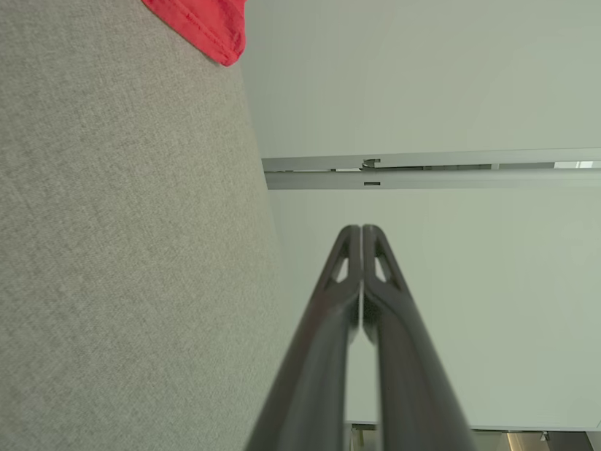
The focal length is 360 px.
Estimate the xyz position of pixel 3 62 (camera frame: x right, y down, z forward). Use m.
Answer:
(-0.120, -0.066, 0.153)

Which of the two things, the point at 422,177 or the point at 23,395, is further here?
the point at 422,177

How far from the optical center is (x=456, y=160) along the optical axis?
0.678 meters

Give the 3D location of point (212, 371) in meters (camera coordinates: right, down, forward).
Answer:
(-0.070, 0.120, 0.304)

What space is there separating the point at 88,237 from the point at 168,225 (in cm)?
6.1

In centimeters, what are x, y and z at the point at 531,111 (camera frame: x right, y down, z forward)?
(42.4, -21.1, 59.3)

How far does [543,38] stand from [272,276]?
22.90 inches

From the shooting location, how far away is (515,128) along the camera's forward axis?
616 mm

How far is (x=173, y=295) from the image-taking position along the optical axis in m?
0.257

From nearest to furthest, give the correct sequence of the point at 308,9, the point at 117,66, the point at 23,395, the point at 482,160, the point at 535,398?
the point at 23,395, the point at 117,66, the point at 308,9, the point at 482,160, the point at 535,398

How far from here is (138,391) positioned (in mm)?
225

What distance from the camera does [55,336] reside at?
0.177 meters

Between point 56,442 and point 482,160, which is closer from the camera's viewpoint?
point 56,442

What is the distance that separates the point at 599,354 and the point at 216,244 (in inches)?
44.43

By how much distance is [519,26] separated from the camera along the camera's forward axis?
0.526 m

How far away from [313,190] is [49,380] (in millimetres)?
642

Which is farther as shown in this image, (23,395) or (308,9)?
(308,9)

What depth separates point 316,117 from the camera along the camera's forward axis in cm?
69.0

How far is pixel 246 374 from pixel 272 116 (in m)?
0.500

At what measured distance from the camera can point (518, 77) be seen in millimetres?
568

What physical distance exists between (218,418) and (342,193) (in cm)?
54.1

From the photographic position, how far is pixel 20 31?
15.9cm

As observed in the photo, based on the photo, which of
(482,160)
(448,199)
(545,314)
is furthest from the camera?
(545,314)
